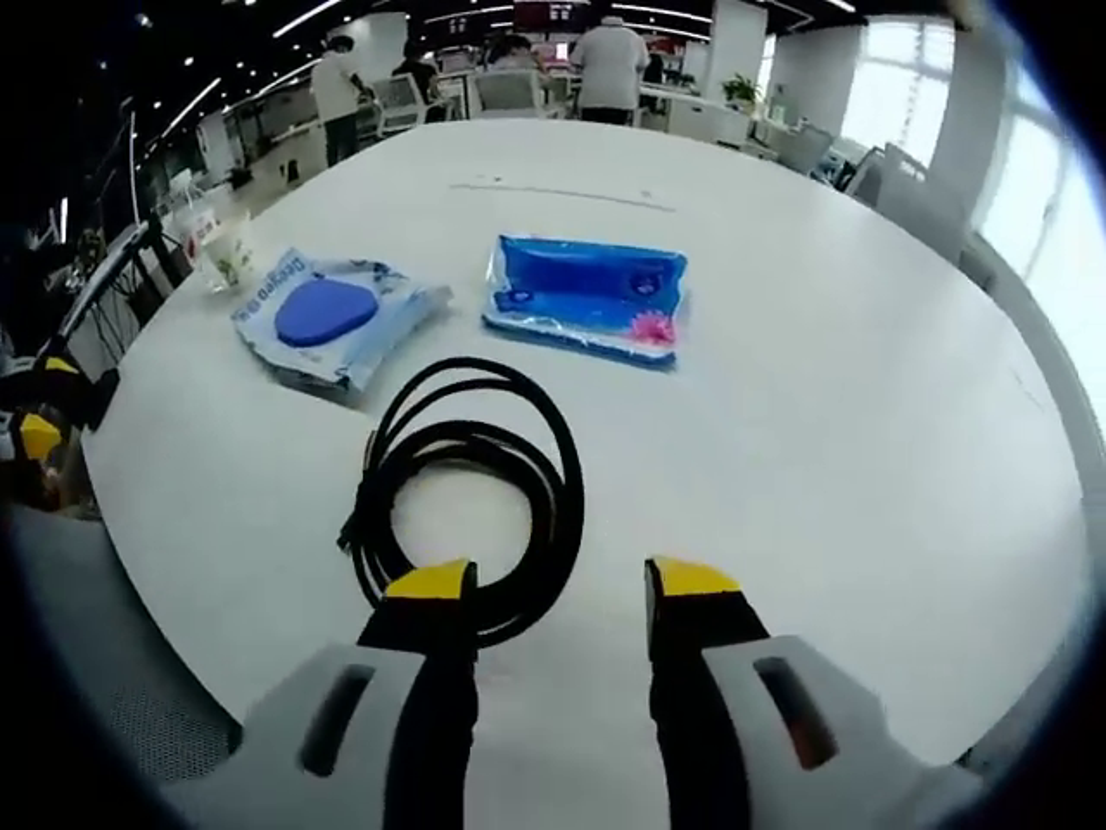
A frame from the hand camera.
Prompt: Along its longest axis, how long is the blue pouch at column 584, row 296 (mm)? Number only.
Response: 133

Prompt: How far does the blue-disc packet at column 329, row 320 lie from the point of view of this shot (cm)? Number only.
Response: 23.0

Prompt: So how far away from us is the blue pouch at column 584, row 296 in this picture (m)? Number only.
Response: 0.247

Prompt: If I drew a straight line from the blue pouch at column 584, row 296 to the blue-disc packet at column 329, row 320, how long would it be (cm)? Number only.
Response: 19.2

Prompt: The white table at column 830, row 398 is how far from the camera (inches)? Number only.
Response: 8.4

